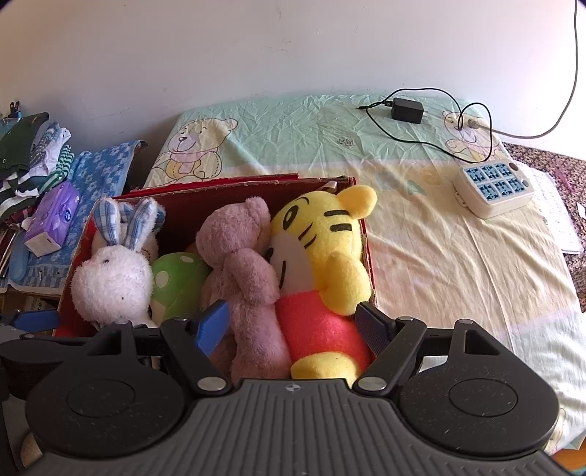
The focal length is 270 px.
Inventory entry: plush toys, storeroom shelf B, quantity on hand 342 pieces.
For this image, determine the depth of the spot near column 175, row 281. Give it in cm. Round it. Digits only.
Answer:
22
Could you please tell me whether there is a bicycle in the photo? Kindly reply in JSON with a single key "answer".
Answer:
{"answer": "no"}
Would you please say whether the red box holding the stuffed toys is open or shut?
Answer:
Open
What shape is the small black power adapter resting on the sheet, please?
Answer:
Rectangular block
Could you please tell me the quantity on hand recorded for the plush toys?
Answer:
The recorded quantity on hand is 342 pieces.
